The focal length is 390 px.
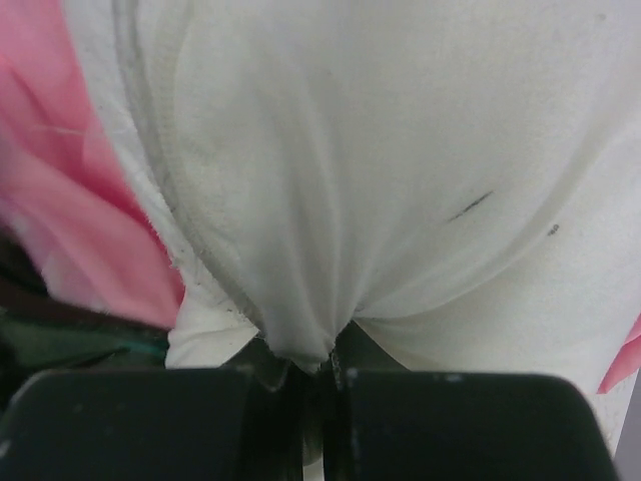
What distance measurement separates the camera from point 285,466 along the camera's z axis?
6.6cm

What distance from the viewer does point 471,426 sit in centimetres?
3.1

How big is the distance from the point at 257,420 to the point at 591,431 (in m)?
0.031

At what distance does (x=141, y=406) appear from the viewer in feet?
0.105

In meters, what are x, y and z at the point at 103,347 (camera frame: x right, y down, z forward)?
(-0.095, 0.047, 0.171)

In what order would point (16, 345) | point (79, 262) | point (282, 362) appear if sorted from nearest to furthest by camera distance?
point (282, 362) → point (16, 345) → point (79, 262)

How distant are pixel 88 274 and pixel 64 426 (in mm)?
174

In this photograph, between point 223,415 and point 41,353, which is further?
point 41,353

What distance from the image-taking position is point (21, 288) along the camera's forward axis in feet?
0.513

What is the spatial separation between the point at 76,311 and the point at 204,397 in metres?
0.165

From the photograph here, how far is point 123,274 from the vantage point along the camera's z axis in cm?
19.1

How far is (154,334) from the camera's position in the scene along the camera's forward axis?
0.183m

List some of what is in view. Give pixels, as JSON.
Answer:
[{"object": "pillow", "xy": [381, 150]}]

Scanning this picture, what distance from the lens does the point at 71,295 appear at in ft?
0.569

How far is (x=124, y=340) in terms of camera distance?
0.571 feet

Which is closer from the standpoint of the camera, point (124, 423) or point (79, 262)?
point (124, 423)

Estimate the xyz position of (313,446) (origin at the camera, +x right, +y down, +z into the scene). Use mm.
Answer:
(-1, 53, 101)
